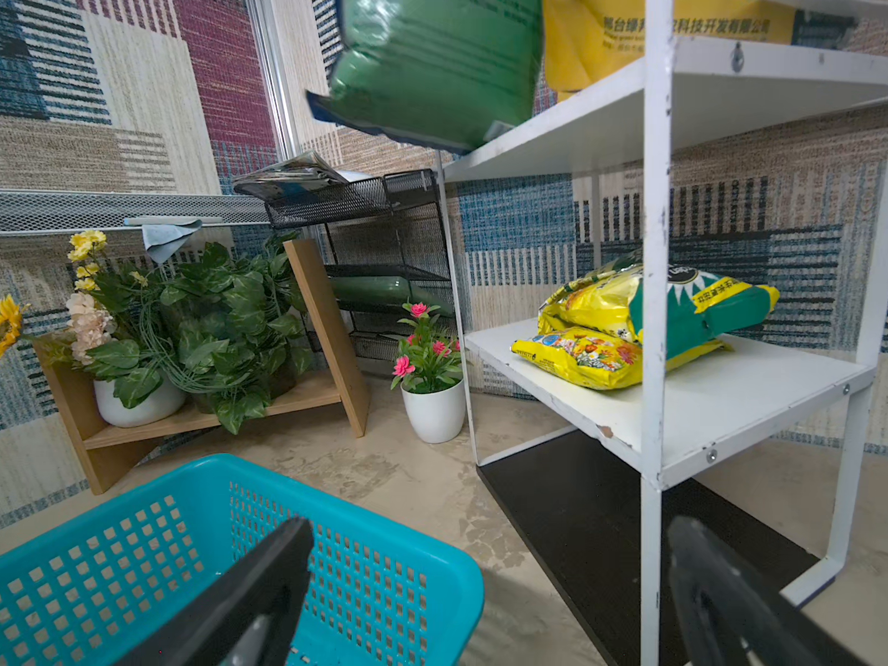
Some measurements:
the way the blue basket at pixel (69, 600) has to move sideways to be horizontally centred in the shot: right.
In this picture, the yellow fertilizer bag at pixel (594, 31) is positioned, with respect to the blue basket at pixel (69, 600), to the right.
In image terms, the vertical direction the blue basket at pixel (69, 600) must move to reach the yellow fertilizer bag at pixel (594, 31) is up.
Pushing the yellow fertilizer bag at pixel (594, 31) to the blue basket at pixel (69, 600) moves it, in depth from the camera, farther
